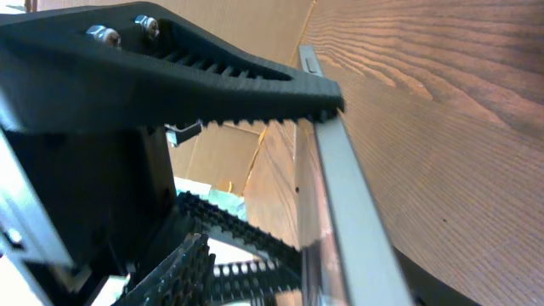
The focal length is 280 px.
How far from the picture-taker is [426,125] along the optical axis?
25.6cm

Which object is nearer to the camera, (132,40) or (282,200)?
(132,40)

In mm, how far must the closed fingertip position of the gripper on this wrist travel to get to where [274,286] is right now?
23

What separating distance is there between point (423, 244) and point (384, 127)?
135 millimetres

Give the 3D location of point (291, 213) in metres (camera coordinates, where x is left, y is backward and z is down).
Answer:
(-0.039, -0.481, 0.109)

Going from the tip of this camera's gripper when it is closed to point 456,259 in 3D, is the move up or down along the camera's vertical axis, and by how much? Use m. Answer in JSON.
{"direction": "down", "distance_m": 0.044}

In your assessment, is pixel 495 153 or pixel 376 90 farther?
pixel 376 90

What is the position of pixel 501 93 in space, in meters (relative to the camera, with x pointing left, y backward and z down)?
(-0.169, -0.199, -0.043)

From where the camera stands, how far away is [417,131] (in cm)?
26.4

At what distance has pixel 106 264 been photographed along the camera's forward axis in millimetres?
111

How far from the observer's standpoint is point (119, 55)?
0.055m

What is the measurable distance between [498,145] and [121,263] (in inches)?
9.47

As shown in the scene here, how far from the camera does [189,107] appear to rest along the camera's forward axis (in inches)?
2.37

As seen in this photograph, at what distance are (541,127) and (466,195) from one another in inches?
2.45

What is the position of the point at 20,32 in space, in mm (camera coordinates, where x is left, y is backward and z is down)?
(44, -48, -21)

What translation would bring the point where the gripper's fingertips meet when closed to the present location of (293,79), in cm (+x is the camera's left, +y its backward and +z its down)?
(-0.7, 1.9, -5.5)

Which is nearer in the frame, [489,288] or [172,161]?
[489,288]

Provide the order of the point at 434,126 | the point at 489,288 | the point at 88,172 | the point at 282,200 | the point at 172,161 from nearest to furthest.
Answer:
1. the point at 88,172
2. the point at 489,288
3. the point at 434,126
4. the point at 282,200
5. the point at 172,161

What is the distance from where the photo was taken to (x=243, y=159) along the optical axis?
2.624 feet

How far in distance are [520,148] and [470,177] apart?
0.119 feet

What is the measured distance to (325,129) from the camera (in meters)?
0.065

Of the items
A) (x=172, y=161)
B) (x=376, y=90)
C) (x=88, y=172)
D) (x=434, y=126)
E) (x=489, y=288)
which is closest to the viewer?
(x=88, y=172)

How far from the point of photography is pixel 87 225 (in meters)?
0.088

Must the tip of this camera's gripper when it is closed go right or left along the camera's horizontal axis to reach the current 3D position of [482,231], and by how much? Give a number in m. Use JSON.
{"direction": "right", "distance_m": 0.146}

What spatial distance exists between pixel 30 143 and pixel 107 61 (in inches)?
1.31

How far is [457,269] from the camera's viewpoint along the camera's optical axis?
7.72 inches

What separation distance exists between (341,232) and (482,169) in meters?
0.213
